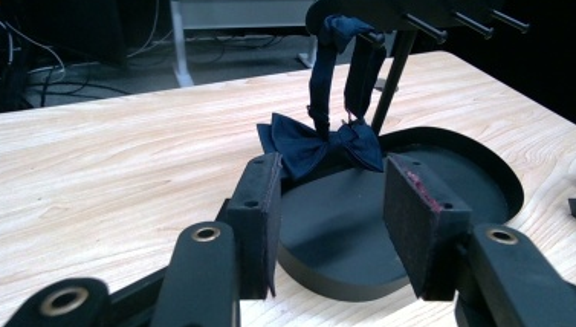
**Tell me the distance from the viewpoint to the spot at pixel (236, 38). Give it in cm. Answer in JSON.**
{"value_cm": 215}

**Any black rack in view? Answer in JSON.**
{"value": true}

